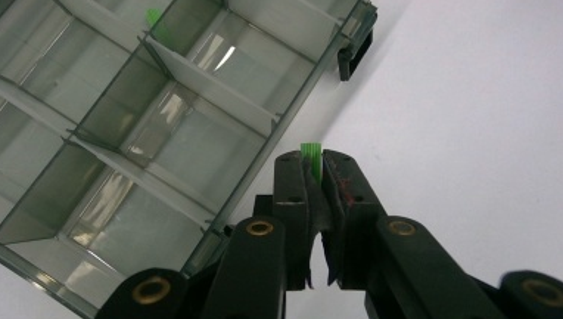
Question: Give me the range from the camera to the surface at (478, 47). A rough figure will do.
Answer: Maybe 18 centimeters.

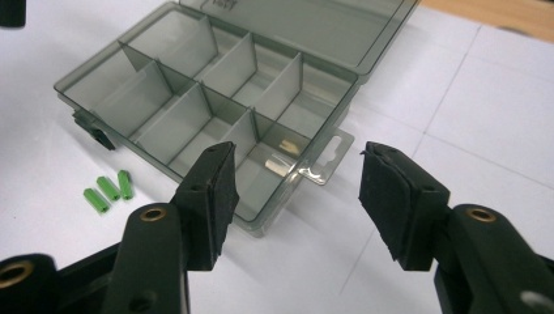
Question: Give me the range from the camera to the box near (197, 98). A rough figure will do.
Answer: Maybe 21 centimeters.

